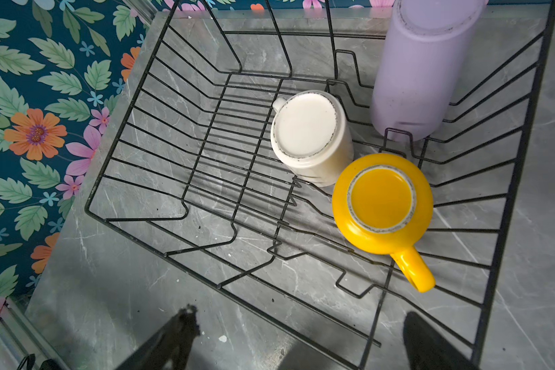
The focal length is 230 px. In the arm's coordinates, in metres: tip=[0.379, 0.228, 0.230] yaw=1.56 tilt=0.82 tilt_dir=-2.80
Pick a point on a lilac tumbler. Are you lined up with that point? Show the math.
Lilac tumbler: at (430, 31)
Spot straight below the gripper: (344, 288)
Gap right in the picture ≈ 0.086 m
Gap up in the picture ≈ 0.173 m
Picture right, in the arm's axes = (cos(yaw), sin(yaw)) = (cos(1.56), sin(1.56)) = (0.011, 1.000)
Picture up, in the arm's axes = (-sin(yaw), cos(yaw)) = (-1.000, 0.011)
Move = gap right × picture right + gap up × picture up = 0.086 × (0.011, 1.000) + 0.173 × (-1.000, 0.011) = (-0.172, 0.088) m
Target = tip + move = (0.379, 0.228) + (-0.172, 0.088) = (0.207, 0.316) m
Distance to move = √((-0.172)² + 0.088²) = 0.193 m
Lined up (within 0.02 m)? 0.193 ≥ 0.02, so no
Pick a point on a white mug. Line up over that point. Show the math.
White mug: at (312, 144)
Spot straight below the gripper: (344, 288)
Gap right in the picture ≈ -0.015 m
Gap up in the picture ≈ 0.131 m
Picture right, in the arm's axes = (cos(yaw), sin(yaw)) = (cos(1.56), sin(1.56)) = (0.011, 1.000)
Picture up, in the arm's axes = (-sin(yaw), cos(yaw)) = (-1.000, 0.011)
Move = gap right × picture right + gap up × picture up = -0.015 × (0.011, 1.000) + 0.131 × (-1.000, 0.011) = (-0.131, -0.014) m
Target = tip + move = (0.379, 0.228) + (-0.131, -0.014) = (0.248, 0.214) m
Distance to move = √((-0.131)² + (-0.014)²) = 0.132 m
Lined up before the move (within 0.02 m)? 0.132 ≥ 0.02, so no
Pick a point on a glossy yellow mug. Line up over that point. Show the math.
Glossy yellow mug: at (383, 204)
Spot straight below the gripper: (344, 288)
Gap right in the picture ≈ 0.043 m
Gap up in the picture ≈ 0.064 m
Picture right, in the arm's axes = (cos(yaw), sin(yaw)) = (cos(1.56), sin(1.56)) = (0.011, 1.000)
Picture up, in the arm's axes = (-sin(yaw), cos(yaw)) = (-1.000, 0.011)
Move = gap right × picture right + gap up × picture up = 0.043 × (0.011, 1.000) + 0.064 × (-1.000, 0.011) = (-0.064, 0.044) m
Target = tip + move = (0.379, 0.228) + (-0.064, 0.044) = (0.315, 0.272) m
Distance to move = √((-0.064)² + 0.044²) = 0.078 m
Lined up before the move (within 0.02 m)? 0.078 ≥ 0.02, so no
